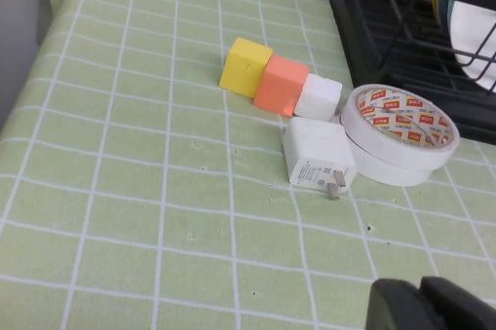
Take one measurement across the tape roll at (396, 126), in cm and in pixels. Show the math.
Actual size ≈ 9.1 cm
Opposite edges: (346, 104), (453, 152)
Size in the image = √((453 − 346)² + (152 − 104)²) = 117 px
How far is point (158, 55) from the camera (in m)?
0.552
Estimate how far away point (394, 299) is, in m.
0.101
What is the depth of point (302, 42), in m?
0.637
